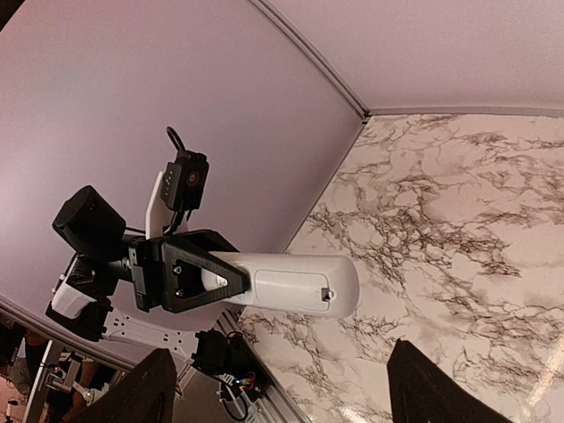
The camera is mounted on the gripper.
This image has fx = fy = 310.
[request] Which of the two, pixel (33, 261) or the small latch at pixel (328, 294), is further from the camera?
[reply] Pixel (33, 261).
[request] Based on this photo, what's the distance between the small latch at pixel (328, 294) and pixel (347, 66) in cm? Round it.
[reply] Approximately 76cm.
[request] What's the depth of pixel (347, 66) in this frame in cm? Round it.
[reply] Approximately 78cm.
[request] Is the gap between the camera and pixel (364, 77) smaller than 200cm? Answer yes or no.
[reply] Yes.
[request] Is pixel (394, 283) nearer to the camera than pixel (66, 247), or the other way round?
[reply] Pixel (394, 283).
